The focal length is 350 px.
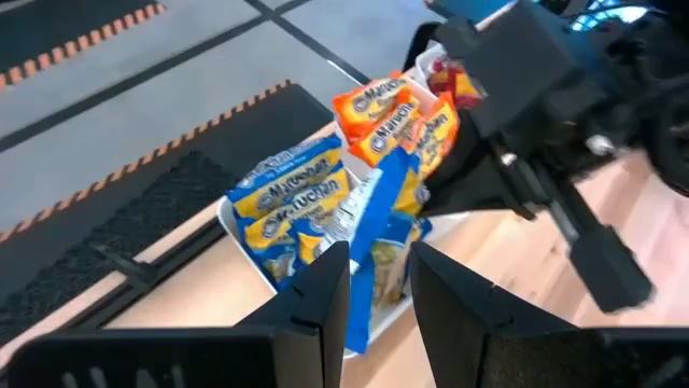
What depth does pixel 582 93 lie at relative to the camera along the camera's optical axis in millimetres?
142

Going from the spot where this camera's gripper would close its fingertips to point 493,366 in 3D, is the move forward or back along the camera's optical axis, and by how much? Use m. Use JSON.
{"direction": "back", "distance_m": 0.052}

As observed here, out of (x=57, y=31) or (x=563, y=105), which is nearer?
(x=563, y=105)

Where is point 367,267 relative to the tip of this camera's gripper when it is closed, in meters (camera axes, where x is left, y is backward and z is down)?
(-0.002, -0.096, 0.022)

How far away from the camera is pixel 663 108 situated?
0.517ft

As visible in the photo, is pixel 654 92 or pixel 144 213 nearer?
pixel 654 92

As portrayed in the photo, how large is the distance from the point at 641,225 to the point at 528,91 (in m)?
0.49

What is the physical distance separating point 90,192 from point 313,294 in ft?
5.28

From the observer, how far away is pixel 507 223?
47.1 cm

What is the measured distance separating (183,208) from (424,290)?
2.389 ft

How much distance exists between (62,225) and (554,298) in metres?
1.54

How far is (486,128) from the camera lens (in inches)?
7.06

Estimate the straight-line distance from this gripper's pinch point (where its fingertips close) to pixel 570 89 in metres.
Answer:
0.11

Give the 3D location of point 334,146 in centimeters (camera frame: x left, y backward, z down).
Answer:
(1.5, -38.5, -5.6)

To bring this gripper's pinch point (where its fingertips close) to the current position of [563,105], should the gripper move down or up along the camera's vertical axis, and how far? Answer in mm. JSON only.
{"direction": "up", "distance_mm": 58}

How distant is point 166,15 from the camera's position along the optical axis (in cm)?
192.6

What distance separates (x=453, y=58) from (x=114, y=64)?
2005 millimetres

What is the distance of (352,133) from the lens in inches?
16.57

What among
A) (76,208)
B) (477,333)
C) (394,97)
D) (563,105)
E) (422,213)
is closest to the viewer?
(477,333)

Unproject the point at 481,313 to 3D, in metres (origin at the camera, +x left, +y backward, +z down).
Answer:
(-0.024, -0.063, 0.021)

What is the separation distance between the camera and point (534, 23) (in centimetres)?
15.2

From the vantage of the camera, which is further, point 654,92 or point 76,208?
point 76,208

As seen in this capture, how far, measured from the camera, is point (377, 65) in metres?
1.89

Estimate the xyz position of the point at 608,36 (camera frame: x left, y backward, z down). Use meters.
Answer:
(-0.124, -0.164, -0.077)

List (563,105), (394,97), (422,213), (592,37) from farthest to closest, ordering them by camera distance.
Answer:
(394,97) > (422,213) > (592,37) > (563,105)

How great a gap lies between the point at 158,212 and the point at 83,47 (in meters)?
1.59

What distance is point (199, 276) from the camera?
38.8cm
